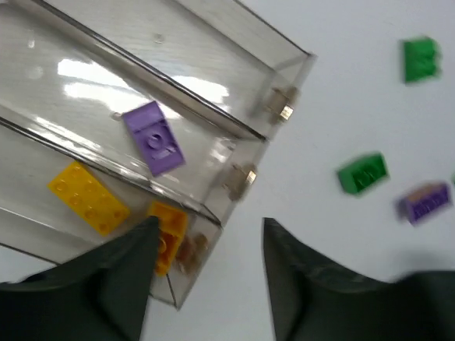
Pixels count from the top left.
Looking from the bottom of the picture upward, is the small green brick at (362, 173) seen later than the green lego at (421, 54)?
No

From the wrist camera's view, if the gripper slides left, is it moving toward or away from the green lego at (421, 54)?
Away from

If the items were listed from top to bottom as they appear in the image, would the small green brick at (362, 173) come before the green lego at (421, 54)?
No

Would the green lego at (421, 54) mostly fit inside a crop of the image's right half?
Yes

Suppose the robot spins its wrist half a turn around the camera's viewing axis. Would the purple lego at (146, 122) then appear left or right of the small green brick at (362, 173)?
Right

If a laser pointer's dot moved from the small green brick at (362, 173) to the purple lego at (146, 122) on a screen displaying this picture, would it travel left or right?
Left

